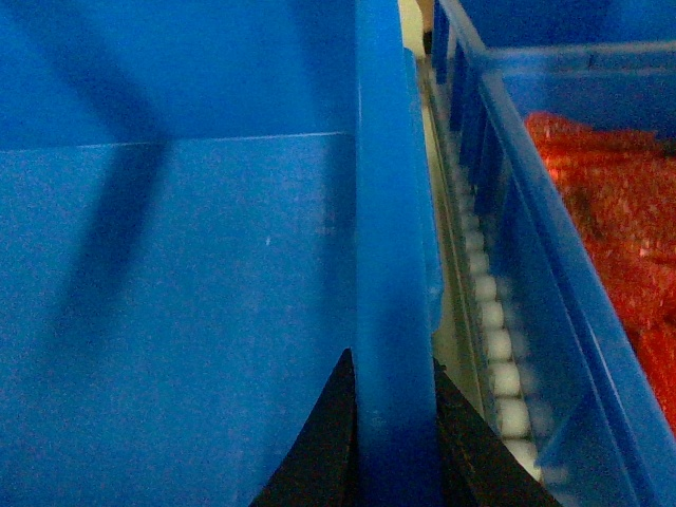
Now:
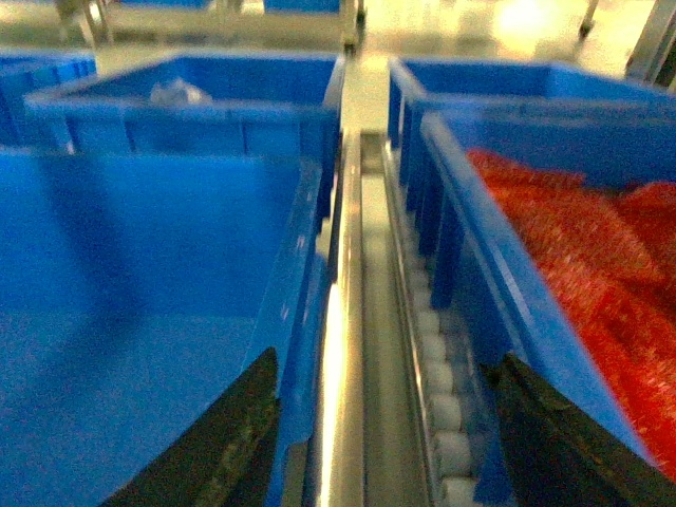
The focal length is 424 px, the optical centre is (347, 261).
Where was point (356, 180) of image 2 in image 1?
hidden
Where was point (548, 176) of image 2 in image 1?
[615, 136]
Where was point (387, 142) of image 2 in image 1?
[431, 70]
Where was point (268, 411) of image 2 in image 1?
on the gripper
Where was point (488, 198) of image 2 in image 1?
[560, 204]
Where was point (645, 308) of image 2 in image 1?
out of view
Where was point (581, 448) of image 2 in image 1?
on the gripper
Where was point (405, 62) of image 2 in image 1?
out of view
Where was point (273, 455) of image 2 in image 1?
on the gripper
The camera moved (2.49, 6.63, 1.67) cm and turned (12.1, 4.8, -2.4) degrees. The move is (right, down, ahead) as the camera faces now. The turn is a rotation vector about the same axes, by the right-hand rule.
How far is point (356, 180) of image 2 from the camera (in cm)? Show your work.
Match in image 1: hidden, so can't triangulate
Depth ≈ 71.6 cm
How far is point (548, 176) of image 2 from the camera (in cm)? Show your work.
Match in image 1: (615, 136)
Lens distortion: small
Without the rotation = (615, 136) rotated by (-12.1, -4.8, 2.4) degrees = (562, 242)
Disparity in y = 242 − 176 = 66 px
Pixels from centre = 242 − 261 = -19 px
Depth = (focal length × move down − pixels from centre × move ahead) ÷ disparity = (424 × 6.63 − (-19) × 1.67) ÷ 66 = (2811.12 − (-31.73)) ÷ 66 = 2842.85 ÷ 66 = 43.1 cm
